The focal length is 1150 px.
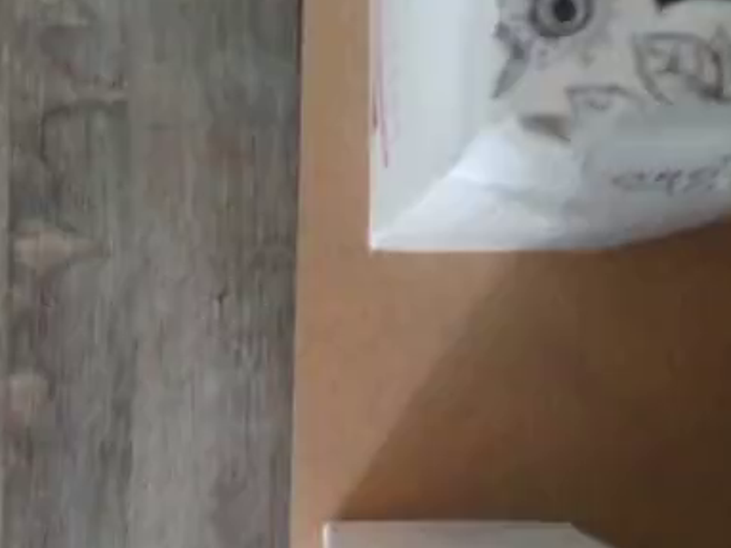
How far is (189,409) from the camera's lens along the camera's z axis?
374 millimetres

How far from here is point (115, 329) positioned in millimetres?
372

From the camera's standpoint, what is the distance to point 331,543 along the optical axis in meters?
0.271

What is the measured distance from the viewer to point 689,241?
1.025 feet

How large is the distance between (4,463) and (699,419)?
0.213 meters

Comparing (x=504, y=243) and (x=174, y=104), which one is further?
(x=174, y=104)

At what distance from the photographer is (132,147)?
1.235 feet

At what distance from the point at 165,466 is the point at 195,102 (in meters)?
0.120

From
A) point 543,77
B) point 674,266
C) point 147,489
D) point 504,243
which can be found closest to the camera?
point 543,77

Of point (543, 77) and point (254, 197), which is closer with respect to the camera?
point (543, 77)

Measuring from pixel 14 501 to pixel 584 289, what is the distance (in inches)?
7.59

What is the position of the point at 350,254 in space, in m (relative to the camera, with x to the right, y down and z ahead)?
(-0.004, -0.005, 0.310)

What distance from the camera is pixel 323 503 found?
306 mm

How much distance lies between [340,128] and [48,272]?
0.120m

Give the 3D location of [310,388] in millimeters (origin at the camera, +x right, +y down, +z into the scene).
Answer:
(-15, 31, 308)

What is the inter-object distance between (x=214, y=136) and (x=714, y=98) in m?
0.269

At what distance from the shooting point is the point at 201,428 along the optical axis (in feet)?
1.226

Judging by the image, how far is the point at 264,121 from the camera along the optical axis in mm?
382

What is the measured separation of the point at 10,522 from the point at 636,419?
0.198 meters

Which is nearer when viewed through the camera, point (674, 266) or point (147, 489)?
point (674, 266)

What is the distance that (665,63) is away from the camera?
127 millimetres

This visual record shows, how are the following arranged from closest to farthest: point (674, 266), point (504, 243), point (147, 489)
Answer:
point (504, 243) → point (674, 266) → point (147, 489)

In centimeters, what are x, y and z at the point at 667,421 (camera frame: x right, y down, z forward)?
(8.0, 3.9, 30.9)
